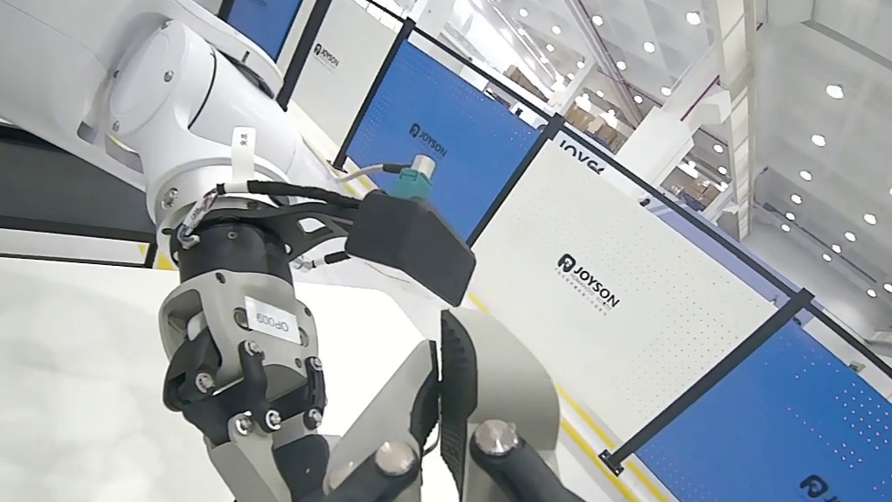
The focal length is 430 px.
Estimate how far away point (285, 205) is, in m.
0.234
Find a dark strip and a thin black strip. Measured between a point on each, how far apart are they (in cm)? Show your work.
Dark strip: at (408, 23), depth ≈ 181.8 cm
Thin black strip: at (804, 299), depth ≈ 145.0 cm
Offset in the image plane ≈ 187.3 cm
Depth offset = 181.8 - 145.0 = 36.8 cm
Total distance = √(offset in the image plane² + depth offset²) = √(187.3² + 36.8²) = 190.9 cm
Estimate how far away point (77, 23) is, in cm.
20.8
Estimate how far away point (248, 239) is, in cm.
22.1
